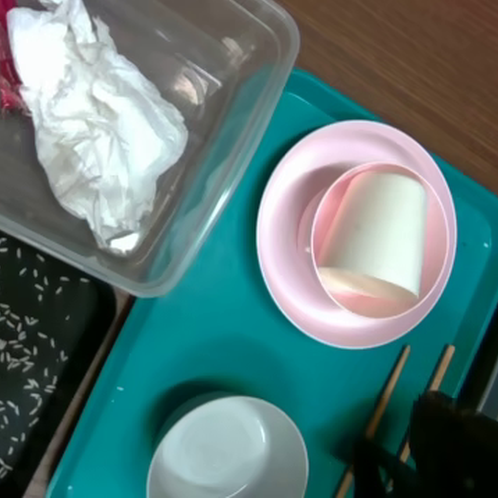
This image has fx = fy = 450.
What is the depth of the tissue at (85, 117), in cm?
27.7
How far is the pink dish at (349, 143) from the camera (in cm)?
37.3
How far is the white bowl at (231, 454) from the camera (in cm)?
34.8
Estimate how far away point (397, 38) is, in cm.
39.6
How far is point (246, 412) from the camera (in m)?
0.365
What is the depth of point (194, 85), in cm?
34.7
